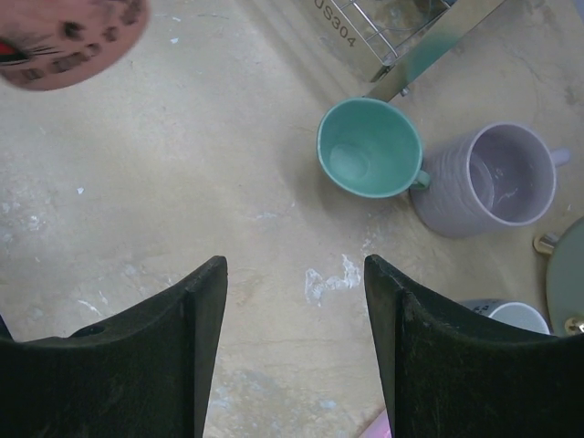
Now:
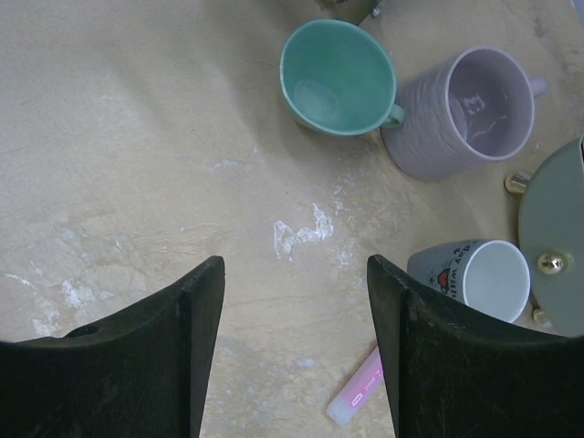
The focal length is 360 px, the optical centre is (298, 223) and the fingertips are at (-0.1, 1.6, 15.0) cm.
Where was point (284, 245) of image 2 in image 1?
[314, 291]
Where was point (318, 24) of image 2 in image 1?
[352, 101]
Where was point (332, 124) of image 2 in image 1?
[361, 186]
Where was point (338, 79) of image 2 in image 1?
[371, 146]
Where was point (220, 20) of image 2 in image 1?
[270, 93]
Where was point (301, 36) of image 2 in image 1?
[337, 111]
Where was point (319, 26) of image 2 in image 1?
[354, 103]
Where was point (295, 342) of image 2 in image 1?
[318, 383]
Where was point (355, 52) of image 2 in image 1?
[385, 124]
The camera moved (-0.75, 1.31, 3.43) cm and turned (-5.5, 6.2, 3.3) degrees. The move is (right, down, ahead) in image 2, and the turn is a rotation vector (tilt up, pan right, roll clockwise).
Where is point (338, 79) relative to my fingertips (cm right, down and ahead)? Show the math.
Same point in image 1: (371, 146)
Lens distortion: small
Corrected for the turn = (371, 146) rotated by (5.5, -6.2, -3.3) degrees = (327, 107)
Parallax in y = 107 - 79 = 28 px
Pixels from centre = 107 - 223 = -116 px
Depth = (focal length * move down - pixels from centre * move ahead) / parallax = (360 * 1.31 - (-116) * 3.43) / 28 = (471.6 - (-397.88)) / 28 = 869.48 / 28 = 31.1 cm
Right of the camera ~ 3.6 cm
Down from the camera ~ -12.5 cm
From the fingertips = (right, down, depth) - fingertips = (3.6, -12.5, 31.1) - (-0.1, 1.6, 15.0) = (3.7, -14.1, 16.1) cm
Would the fingertips close on that exact spot? no
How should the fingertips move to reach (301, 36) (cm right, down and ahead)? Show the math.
Same point in image 1: (337, 111)
Lens distortion: small, but the point shifts too little to triangulate reliably
Estimated depth ~ 26.2 cm
Right of the camera ~ 0.3 cm
Down from the camera ~ -13.8 cm
From the fingertips = (right, down, depth) - fingertips = (0.3, -13.8, 26.2) - (-0.1, 1.6, 15.0) = (0.4, -15.4, 11.2) cm
Would the fingertips close on that exact spot? no
